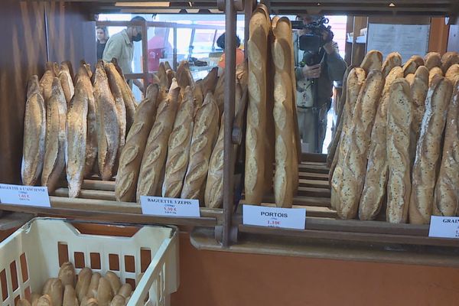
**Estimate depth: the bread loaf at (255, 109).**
approx. 6.7 ft

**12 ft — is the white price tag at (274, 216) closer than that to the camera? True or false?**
true

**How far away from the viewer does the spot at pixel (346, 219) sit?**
approx. 6.8 ft

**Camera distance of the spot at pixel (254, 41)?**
approx. 6.6 ft

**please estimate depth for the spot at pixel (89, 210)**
approx. 7.1 ft

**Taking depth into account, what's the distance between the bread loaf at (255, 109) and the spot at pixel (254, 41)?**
approx. 0.7 ft

